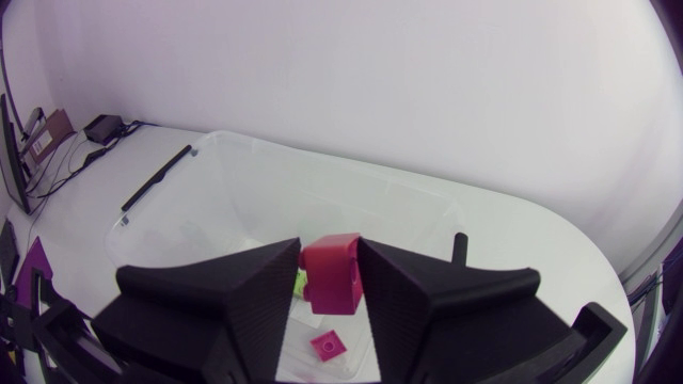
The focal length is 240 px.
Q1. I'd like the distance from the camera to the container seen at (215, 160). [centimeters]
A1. About 26.3 cm.

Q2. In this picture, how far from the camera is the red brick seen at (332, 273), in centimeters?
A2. It's about 9.2 cm away.

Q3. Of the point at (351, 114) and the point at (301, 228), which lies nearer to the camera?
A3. The point at (301, 228).

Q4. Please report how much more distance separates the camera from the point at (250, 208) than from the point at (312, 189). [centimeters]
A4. 6.2 cm farther.

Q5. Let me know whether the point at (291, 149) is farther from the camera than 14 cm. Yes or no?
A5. Yes.

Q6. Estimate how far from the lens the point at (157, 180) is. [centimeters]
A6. Around 19.7 cm.

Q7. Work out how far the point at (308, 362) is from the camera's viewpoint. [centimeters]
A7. It's roughly 23.0 cm from the lens.

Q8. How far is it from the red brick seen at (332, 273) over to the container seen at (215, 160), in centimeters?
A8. 22.8 cm

